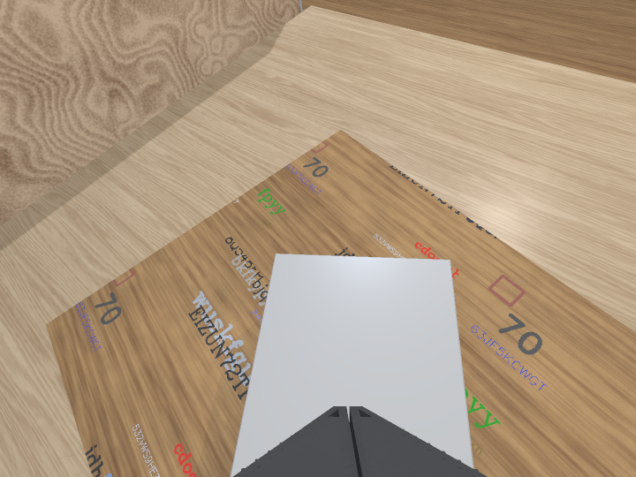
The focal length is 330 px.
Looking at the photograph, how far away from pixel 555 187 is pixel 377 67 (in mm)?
297

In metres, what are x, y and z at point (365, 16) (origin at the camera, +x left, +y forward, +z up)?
(-0.290, 2.045, 1.365)

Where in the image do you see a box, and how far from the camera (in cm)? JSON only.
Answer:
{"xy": [357, 351], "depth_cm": 21.1}

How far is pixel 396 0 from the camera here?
210.4 centimetres

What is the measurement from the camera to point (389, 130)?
418 millimetres

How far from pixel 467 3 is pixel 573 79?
6.678 feet

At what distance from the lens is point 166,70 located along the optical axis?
0.52 meters

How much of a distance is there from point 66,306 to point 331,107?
0.39 metres

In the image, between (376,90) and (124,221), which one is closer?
(124,221)

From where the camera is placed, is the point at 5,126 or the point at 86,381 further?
the point at 5,126

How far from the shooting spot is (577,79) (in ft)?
1.40

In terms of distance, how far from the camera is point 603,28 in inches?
65.94

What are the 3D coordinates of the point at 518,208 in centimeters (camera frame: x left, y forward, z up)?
(-20.1, 33.3, 3.0)

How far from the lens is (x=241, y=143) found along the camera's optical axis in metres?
0.44

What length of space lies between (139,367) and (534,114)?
0.51 m

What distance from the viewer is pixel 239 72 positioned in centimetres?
53.4

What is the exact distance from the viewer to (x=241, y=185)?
399 millimetres

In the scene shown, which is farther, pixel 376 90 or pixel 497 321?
pixel 376 90
